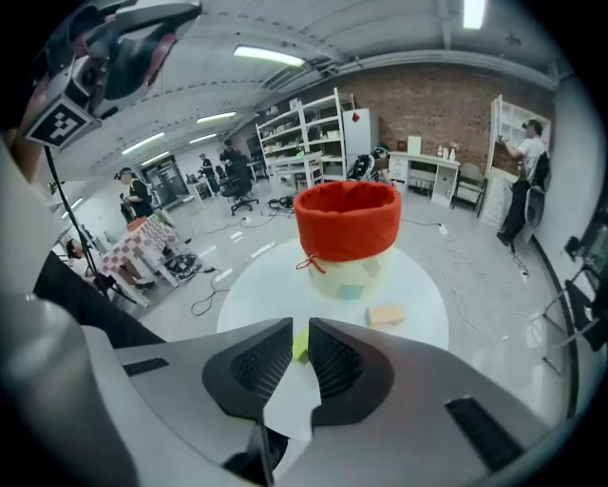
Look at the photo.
### How far away from the viewer does the point at x=237, y=236 sit?
A: 3.18 m
B: 1.91 m
B: 1.91 m

### Next, the distance between the point at x=237, y=236 and the point at x=311, y=135.
A: 3.00 m
B: 1.59 m
A: 3.00 m

### Range to the point at x=248, y=223?
A: 4.70 m
B: 3.20 m
C: 1.49 m
D: 2.18 m
D: 2.18 m

### Please report the distance between the lens and the point at x=258, y=145.
A: 9.08 m
B: 4.30 m
B: 4.30 m

### Tell me the distance between the camera and the point at x=370, y=189.
A: 0.45 m
B: 0.26 m
B: 0.26 m

### Which one is deeper in the image, the point at x=374, y=185 or the point at x=311, y=135?
A: the point at x=311, y=135
B: the point at x=374, y=185
A: the point at x=311, y=135

### Distance of the point at x=374, y=185 relative to the point at x=258, y=145?
A: 11.83 m
B: 5.57 m
B: 5.57 m

